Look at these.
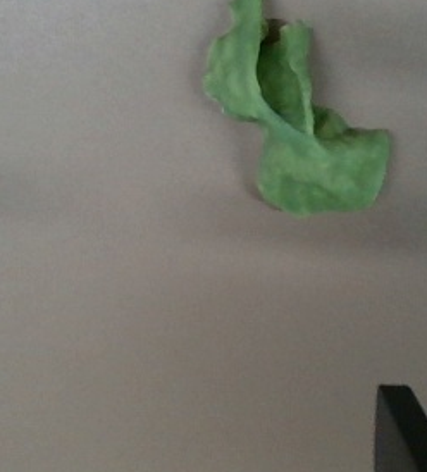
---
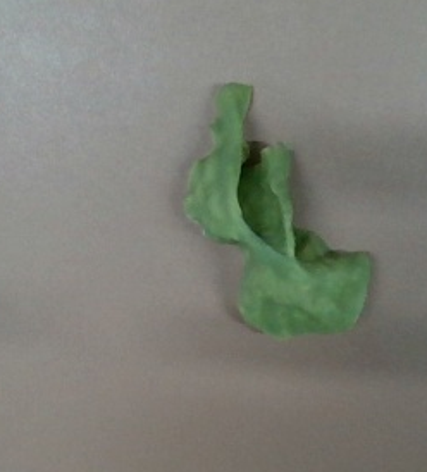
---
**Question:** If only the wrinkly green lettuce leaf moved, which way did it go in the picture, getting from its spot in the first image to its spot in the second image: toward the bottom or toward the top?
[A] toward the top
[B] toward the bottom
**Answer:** B

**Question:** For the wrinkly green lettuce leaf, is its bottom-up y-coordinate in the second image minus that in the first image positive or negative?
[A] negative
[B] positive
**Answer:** A

